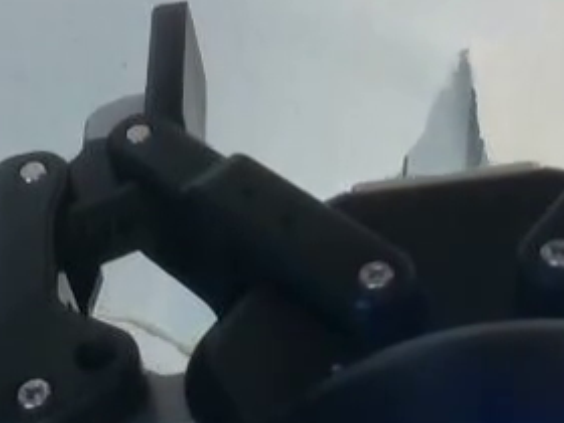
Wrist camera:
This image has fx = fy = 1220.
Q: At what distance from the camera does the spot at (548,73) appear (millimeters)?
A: 612 mm
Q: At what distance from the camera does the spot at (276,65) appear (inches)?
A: 24.3 in
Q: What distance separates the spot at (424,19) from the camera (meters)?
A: 0.590 m
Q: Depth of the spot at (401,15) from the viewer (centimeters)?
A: 58.8 cm
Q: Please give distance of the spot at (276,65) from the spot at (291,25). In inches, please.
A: 1.1 in
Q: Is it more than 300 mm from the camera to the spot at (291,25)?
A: Yep
